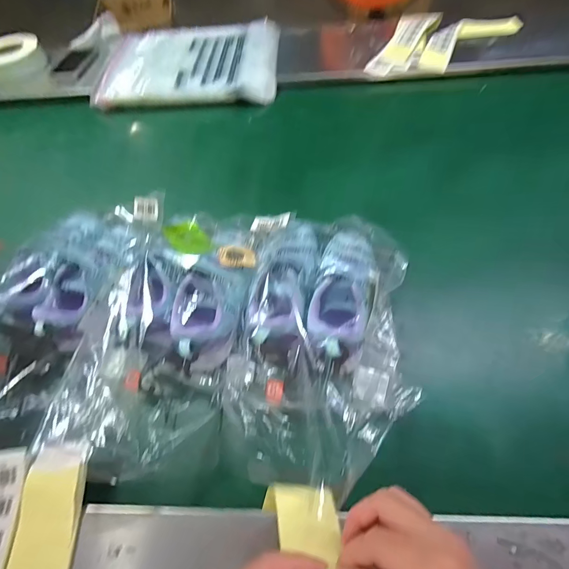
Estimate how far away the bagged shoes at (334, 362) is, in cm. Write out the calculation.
Edge pixels: (339, 219), (339, 508)
Physical size ≈ 31.6 cm
Apparent size = 508 − 219 = 289 px
Focal length ≈ 350 px
Distance = focal length × physical size / apparent size = 350 × 31.6 / 289 = 38.3 cm
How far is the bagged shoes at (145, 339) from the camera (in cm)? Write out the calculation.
Edge pixels: (152, 194), (114, 485)
Physical size ≈ 34.7 cm
Apparent size = √((152 − 114)² + (485 − 194)²) = 293 px
Distance = focal length × physical size / apparent size = 350 × 34.7 / 293 = 41.5 cm
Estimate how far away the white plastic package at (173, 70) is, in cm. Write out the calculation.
Edge pixels: (104, 68), (277, 63)
Physical size ≈ 40.1 cm
Apparent size = √((277 − 104)² + (68 − 63)²) = 173 px
Distance = focal length × physical size / apparent size = 350 × 40.1 / 173 = 81.1 cm
